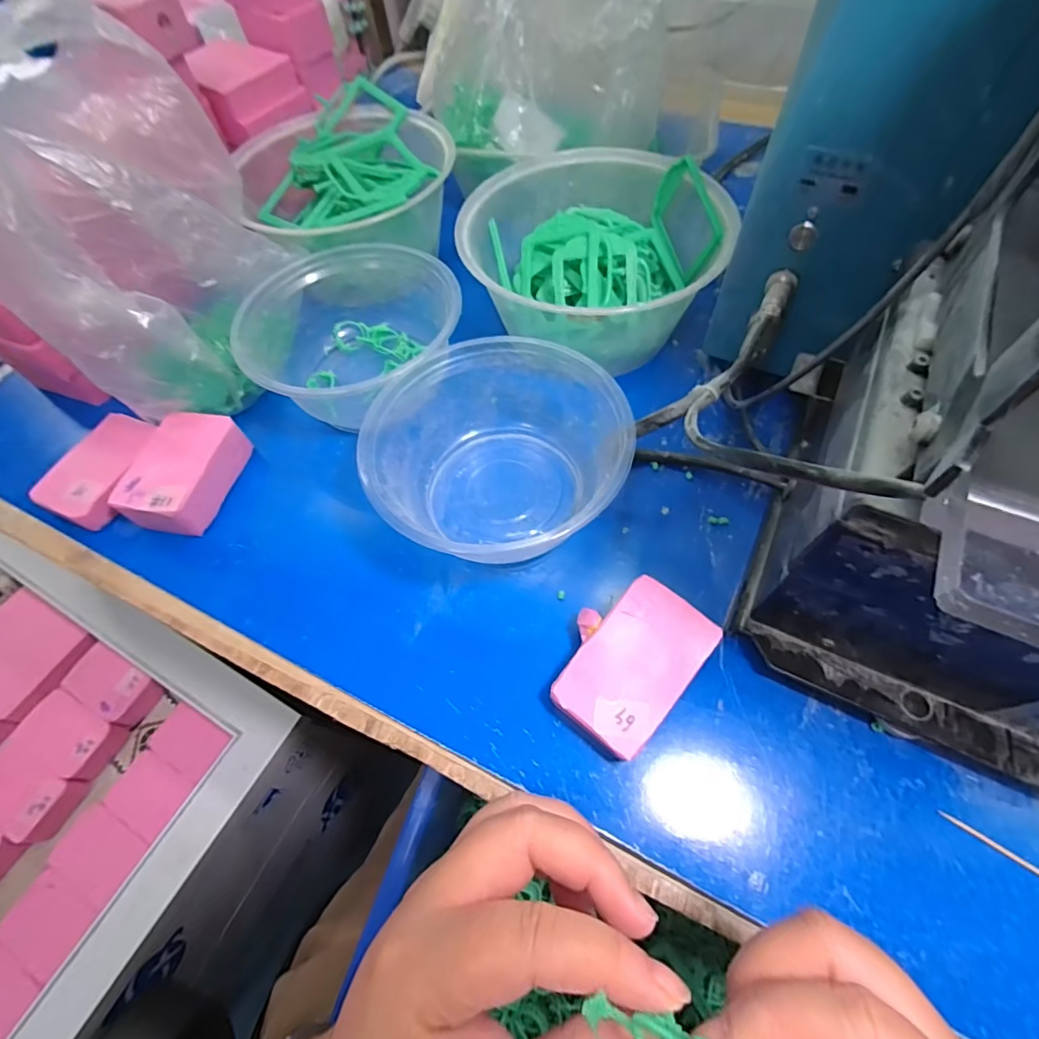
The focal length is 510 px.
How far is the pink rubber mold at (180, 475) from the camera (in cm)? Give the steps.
Endpoints: (225, 416), (148, 529)
Actual span ≈ 8.3 cm
Span in pixels = √((225 − 148)² + (529 − 416)²) = 137 px
Distance from the camera = focal length × actual span / span in pixels = 510 × 8.3 / 137 = 30.9 cm
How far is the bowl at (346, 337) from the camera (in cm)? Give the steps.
Endpoints: (273, 391), (420, 251)
Actual span ≈ 13.5 cm
Span in pixels = √((420 − 273)² + (391 − 251)²) = 203 px
Distance from the camera = focal length × actual span / span in pixels = 510 × 13.5 / 203 = 33.9 cm
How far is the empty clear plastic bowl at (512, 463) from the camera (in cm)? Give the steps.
Endpoints: (356, 446), (636, 446)
Actual span ≈ 15.6 cm
Span in pixels = 636 − 356 = 280 px
Distance from the camera = focal length × actual span / span in pixels = 510 × 15.6 / 280 = 28.4 cm
